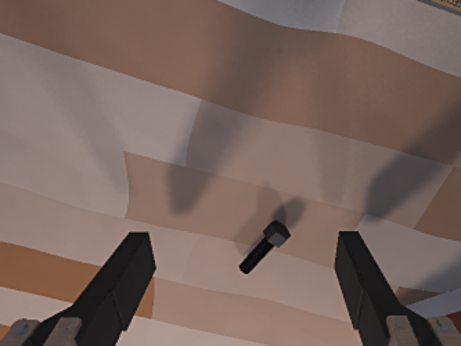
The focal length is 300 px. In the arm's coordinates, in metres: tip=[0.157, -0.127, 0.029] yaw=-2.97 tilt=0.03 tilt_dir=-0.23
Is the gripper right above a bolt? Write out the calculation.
Bolt: pixel (270, 240)
Going straight down, the gripper lands at: (247, 231)
Offset right in the picture ≈ 0.014 m
Offset up in the picture ≈ 0.003 m
Picture right, in the arm's axes = (cos(yaw), sin(yaw)) = (cos(-2.97), sin(-2.97)) = (-0.985, -0.171)
Picture up, in the arm's axes = (-sin(yaw), cos(yaw)) = (0.171, -0.985)
Move = offset right × picture right + offset up × picture up = 0.014 × (-0.985, -0.171) + 0.003 × (0.171, -0.985) = (-0.013, -0.005) m
Target = tip + move = (0.157, -0.127) + (-0.013, -0.005) = (0.144, -0.132) m
Distance to move = √((-0.013)² + (-0.005)²) = 0.014 m
Lined up (within 0.02 m)? 0.014 < 0.02, so yes
